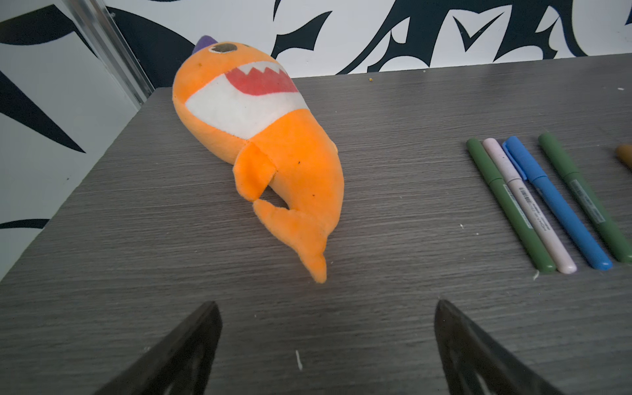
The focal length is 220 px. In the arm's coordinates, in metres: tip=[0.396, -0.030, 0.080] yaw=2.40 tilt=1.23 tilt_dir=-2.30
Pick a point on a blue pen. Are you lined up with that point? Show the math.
Blue pen: at (530, 170)
Spot straight below the gripper: (326, 349)
Gap right in the image ~ 0.204 m
Gap up in the image ~ 0.131 m
Image right, in the arm's axes = (cos(yaw), sin(yaw)) = (cos(2.40), sin(2.40)) = (-0.737, 0.675)
Image up, in the arm's axes = (-sin(yaw), cos(yaw)) = (-0.675, -0.737)
Move = gap right * image right + gap up * image up = 0.204 * (-0.737, 0.675) + 0.131 * (-0.675, -0.737) = (-0.239, 0.041) m
Goal = tip + move = (0.396, -0.030) + (-0.239, 0.041) = (0.157, 0.011) m
Distance to move = sqrt((-0.239)**2 + 0.041**2) = 0.242 m
Lined up (within 0.02 m)? 0.242 >= 0.02, so no
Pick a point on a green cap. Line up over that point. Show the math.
Green cap: at (560, 159)
Spot straight below the gripper: (326, 349)
Gap right in the image ~ 0.242 m
Gap up in the image ~ 0.143 m
Image right, in the arm's axes = (cos(yaw), sin(yaw)) = (cos(2.40), sin(2.40)) = (-0.737, 0.675)
Image up, in the arm's axes = (-sin(yaw), cos(yaw)) = (-0.675, -0.737)
Move = gap right * image right + gap up * image up = 0.242 * (-0.737, 0.675) + 0.143 * (-0.675, -0.737) = (-0.275, 0.058) m
Goal = tip + move = (0.396, -0.030) + (-0.275, 0.058) = (0.121, 0.028) m
Distance to move = sqrt((-0.275)**2 + 0.058**2) = 0.281 m
Lined up to begin with (within 0.02 m)? 0.281 >= 0.02, so no
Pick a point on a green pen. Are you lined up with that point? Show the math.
Green pen: at (488, 169)
Spot straight below the gripper: (326, 349)
Gap right in the image ~ 0.166 m
Gap up in the image ~ 0.136 m
Image right, in the arm's axes = (cos(yaw), sin(yaw)) = (cos(2.40), sin(2.40)) = (-0.737, 0.675)
Image up, in the arm's axes = (-sin(yaw), cos(yaw)) = (-0.675, -0.737)
Move = gap right * image right + gap up * image up = 0.166 * (-0.737, 0.675) + 0.136 * (-0.675, -0.737) = (-0.214, 0.012) m
Goal = tip + move = (0.396, -0.030) + (-0.214, 0.012) = (0.182, -0.018) m
Distance to move = sqrt((-0.214)**2 + 0.012**2) = 0.214 m
Lined up (within 0.02 m)? 0.214 >= 0.02, so no
